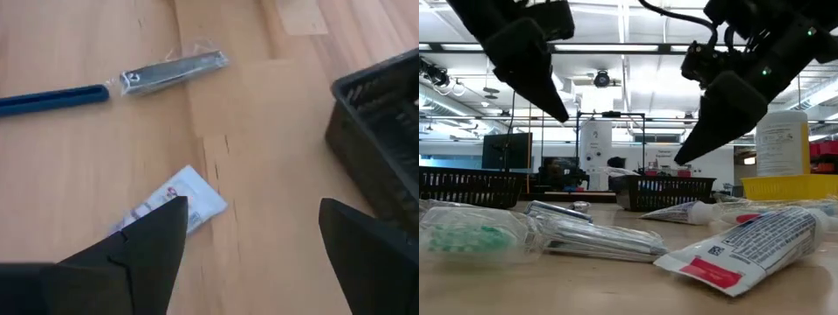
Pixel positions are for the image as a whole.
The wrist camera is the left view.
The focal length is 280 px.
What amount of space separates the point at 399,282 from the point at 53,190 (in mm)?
179

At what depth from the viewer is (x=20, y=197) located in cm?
17.4

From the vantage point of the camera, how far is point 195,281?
6.26 inches

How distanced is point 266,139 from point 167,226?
5.17 inches

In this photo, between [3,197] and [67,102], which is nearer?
[3,197]

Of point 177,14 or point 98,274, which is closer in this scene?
point 98,274

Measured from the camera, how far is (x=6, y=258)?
0.525 feet

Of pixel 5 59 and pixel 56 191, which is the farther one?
pixel 5 59

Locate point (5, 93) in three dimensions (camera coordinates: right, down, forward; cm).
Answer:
(-13.8, -4.4, 20.3)

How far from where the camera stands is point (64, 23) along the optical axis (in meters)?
0.23

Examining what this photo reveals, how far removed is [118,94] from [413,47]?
0.26 m

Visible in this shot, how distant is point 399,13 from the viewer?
0.27 metres

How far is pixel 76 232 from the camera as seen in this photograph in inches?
6.58

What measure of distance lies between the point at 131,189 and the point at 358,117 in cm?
13.9

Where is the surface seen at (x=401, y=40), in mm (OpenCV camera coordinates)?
(182, -111, 251)

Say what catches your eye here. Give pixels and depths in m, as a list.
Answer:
- white toothpaste tube [198, 197]: 0.173 m

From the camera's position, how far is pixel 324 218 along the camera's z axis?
98 mm

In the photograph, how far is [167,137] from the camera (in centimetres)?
19.5
